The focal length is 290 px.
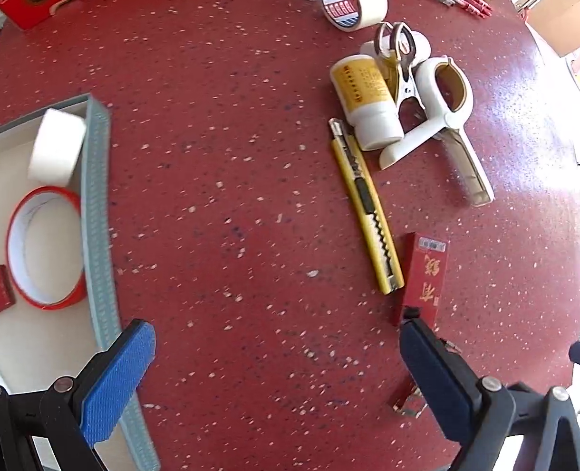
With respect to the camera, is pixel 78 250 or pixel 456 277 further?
pixel 456 277

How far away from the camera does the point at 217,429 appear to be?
0.492ft

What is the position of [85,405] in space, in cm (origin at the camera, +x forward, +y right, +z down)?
(5.4, -5.4, 4.6)

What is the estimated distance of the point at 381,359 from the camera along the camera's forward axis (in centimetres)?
16.6

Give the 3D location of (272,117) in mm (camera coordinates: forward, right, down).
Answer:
(164, -10, -70)

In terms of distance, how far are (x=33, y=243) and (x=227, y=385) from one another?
0.156 metres

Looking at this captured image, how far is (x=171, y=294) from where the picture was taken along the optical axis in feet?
0.498

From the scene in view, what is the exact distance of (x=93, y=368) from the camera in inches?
2.70

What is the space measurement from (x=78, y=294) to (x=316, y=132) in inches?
6.66

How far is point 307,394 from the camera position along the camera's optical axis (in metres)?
0.159

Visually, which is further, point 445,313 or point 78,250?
point 445,313

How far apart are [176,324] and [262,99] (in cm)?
14.2

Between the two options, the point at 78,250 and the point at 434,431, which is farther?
the point at 434,431

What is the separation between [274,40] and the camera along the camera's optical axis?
0.167 m

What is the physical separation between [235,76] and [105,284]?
5.80 inches

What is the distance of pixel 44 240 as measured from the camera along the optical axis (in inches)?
5.37

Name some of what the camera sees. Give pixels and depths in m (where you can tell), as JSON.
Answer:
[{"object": "red tape ring", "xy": [44, 241]}, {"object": "white tape roll", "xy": [56, 145], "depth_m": 0.114}, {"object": "white tape dispenser", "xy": [441, 114], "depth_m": 0.151}, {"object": "grey tray", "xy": [96, 199], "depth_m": 0.136}, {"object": "red speckled table", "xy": [236, 114], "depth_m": 0.161}, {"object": "yellow box cutter", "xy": [367, 209], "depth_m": 0.166}]

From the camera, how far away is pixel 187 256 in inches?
6.06
